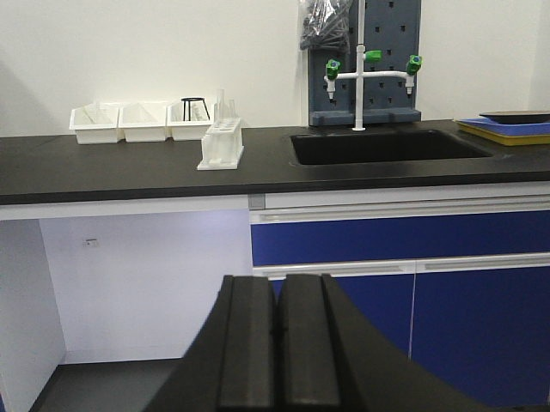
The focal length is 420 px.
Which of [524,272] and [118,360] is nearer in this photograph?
[524,272]

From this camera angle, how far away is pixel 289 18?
152.8 cm

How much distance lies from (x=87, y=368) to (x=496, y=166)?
1389 mm

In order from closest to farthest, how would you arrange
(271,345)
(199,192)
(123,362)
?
(271,345), (199,192), (123,362)

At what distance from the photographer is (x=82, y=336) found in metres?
1.431

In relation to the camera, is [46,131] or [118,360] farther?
[46,131]

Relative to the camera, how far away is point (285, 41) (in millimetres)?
1552

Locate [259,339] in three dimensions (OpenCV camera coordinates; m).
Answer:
(-0.003, 0.030, 0.088)

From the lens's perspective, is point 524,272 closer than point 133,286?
Yes

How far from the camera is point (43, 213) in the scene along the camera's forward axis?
3.084ft

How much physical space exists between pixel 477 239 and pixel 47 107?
1.513 metres

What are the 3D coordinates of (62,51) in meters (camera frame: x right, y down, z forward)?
(-0.769, -0.512, 1.542)

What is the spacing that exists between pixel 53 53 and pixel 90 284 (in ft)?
2.756

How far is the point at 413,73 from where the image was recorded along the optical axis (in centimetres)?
126.8

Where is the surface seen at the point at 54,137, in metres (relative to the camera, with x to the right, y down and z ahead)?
(-0.815, -0.208, 1.578)

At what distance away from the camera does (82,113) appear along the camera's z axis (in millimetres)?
1458

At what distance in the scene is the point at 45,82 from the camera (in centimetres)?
157.4

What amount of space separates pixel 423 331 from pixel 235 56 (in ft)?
3.633

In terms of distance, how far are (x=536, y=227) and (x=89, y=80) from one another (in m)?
1.496

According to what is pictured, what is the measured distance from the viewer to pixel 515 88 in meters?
1.642

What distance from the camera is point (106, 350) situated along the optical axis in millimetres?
1453

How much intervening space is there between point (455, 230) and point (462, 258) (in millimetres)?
77

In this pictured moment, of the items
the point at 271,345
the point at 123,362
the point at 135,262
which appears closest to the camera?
the point at 271,345
